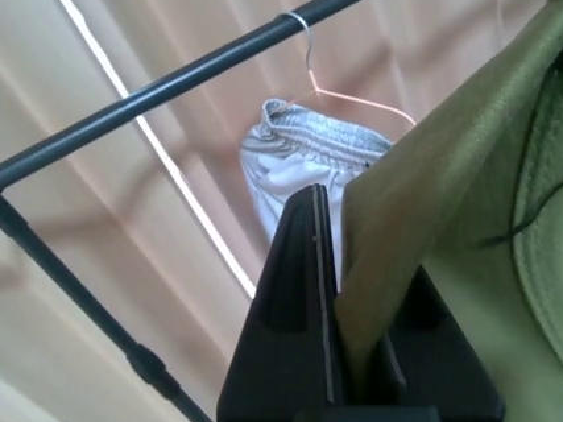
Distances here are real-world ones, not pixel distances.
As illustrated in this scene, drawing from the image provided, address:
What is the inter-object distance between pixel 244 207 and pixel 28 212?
308 millimetres

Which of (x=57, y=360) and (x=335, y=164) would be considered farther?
(x=57, y=360)

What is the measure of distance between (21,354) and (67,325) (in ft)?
0.25

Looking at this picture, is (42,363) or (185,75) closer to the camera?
(185,75)

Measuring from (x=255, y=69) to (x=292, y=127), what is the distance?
159 mm

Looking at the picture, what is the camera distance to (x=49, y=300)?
721mm

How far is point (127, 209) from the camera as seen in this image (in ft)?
2.30

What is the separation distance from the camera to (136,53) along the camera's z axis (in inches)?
22.56

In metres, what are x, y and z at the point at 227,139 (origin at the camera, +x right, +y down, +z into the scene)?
(-0.085, -0.114, 0.693)

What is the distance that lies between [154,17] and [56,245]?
35.5cm

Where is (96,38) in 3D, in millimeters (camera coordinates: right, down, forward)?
(-228, -213, 549)

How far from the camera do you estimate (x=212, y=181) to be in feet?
2.18

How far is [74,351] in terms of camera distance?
30.10 inches

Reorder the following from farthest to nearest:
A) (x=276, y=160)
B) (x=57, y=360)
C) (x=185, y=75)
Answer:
(x=57, y=360)
(x=276, y=160)
(x=185, y=75)

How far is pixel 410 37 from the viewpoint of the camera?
0.75 metres

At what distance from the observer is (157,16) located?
60.3 cm

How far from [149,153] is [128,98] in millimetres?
206

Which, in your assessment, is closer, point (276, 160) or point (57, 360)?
point (276, 160)

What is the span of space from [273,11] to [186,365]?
0.66 meters

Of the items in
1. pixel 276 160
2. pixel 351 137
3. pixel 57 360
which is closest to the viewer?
pixel 351 137

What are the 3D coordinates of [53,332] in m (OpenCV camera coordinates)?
(-0.380, 0.204, 0.733)

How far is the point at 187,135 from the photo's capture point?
0.64 meters

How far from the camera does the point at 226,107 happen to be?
0.68m
